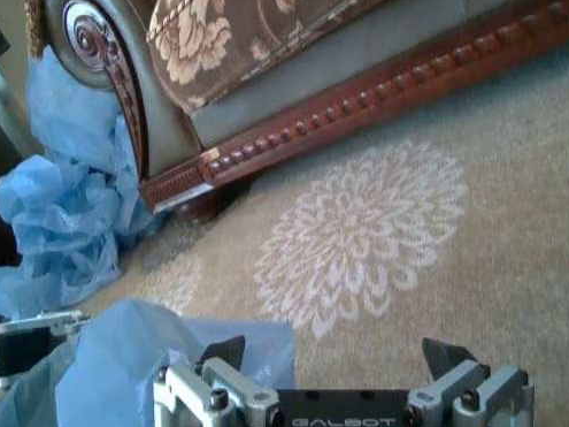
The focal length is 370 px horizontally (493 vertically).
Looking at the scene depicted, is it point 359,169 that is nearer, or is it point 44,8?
point 359,169

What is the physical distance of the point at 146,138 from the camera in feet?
3.475

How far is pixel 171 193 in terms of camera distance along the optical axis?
3.591 ft

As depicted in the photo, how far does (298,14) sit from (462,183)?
37.5 centimetres

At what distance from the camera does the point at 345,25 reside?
2.434 feet

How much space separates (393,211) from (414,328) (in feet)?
0.774

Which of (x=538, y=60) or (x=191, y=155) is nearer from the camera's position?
(x=538, y=60)

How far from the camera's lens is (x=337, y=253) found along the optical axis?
70.6 cm

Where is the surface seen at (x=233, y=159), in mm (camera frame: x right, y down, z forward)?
(-128, -104, 979)

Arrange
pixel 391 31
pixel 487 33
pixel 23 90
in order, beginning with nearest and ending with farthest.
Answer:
1. pixel 487 33
2. pixel 391 31
3. pixel 23 90

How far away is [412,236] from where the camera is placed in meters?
0.627

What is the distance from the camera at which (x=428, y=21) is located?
2.276 feet

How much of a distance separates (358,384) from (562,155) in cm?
42.2

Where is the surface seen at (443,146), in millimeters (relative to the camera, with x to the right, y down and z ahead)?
(328, -104, 754)

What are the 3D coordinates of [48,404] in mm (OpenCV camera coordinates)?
(-178, 109, 294)

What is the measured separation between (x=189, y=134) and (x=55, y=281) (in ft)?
2.059

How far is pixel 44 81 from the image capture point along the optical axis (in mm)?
1469

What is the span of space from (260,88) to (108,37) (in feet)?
1.289

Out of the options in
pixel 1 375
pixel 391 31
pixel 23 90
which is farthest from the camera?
pixel 23 90

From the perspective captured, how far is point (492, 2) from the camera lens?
2.116ft

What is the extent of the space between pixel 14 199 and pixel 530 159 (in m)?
1.429

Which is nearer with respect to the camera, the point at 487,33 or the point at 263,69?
the point at 487,33

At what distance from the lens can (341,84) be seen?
0.810m
